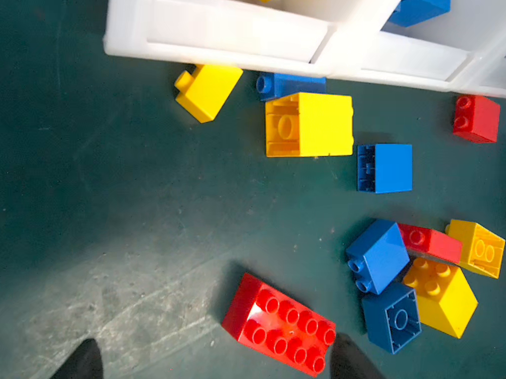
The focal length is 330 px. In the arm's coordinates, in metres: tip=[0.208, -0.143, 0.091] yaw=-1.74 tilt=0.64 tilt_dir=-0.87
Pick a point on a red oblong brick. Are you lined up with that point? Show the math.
Red oblong brick: at (280, 324)
Where the gripper would land, going straight down: (141, 260)
Offset right in the picture ~ 0.072 m
Offset up in the picture ~ -0.038 m
Picture right, in the arm's axes = (cos(yaw), sin(yaw)) = (cos(-1.74), sin(-1.74)) = (-0.168, -0.986)
Picture up, in the arm's axes = (-sin(yaw), cos(yaw)) = (0.986, -0.168)
Move = offset right * picture right + offset up * picture up = 0.072 * (-0.168, -0.986) + (-0.038) * (0.986, -0.168) = (-0.050, -0.065) m
Goal = tip + move = (0.208, -0.143) + (-0.050, -0.065) = (0.158, -0.208) m
Distance to move = sqrt((-0.050)**2 + (-0.065)**2) = 0.082 m
Lined up (within 0.02 m)? 0.082 >= 0.02, so no
